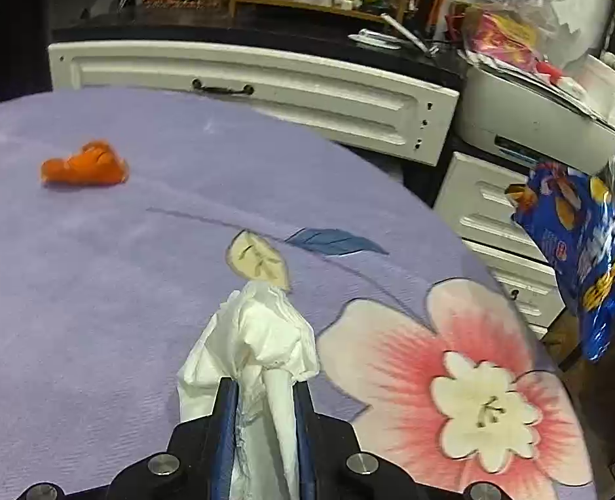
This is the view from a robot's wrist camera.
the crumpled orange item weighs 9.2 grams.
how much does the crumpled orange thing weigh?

it weighs 9.2 grams.

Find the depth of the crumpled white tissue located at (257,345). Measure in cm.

10.9 cm.

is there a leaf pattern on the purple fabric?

yes, there are leaves printed on it.

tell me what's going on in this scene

a dark gripper is holding something white and crumpled over a purple surface with a big pink and white flower print. a small crumpled orange item sits off to the left, and a shiny blue packet is at the right edge. white drawers and a dark counter are in the background.

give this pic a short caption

a gripper holds a crumpled white item over a purple floral surface.

